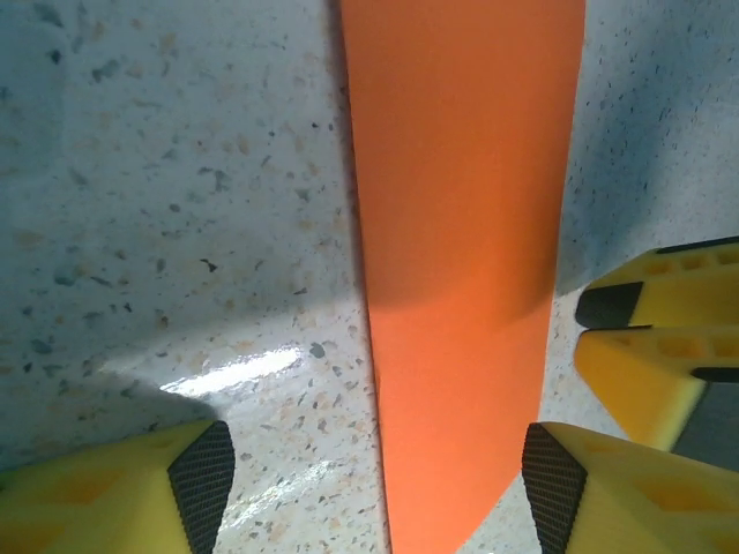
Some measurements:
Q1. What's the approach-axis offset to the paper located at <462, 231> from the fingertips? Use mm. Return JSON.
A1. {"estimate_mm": 52}

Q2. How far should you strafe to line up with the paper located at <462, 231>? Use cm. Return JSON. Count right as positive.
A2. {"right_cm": 2.4}

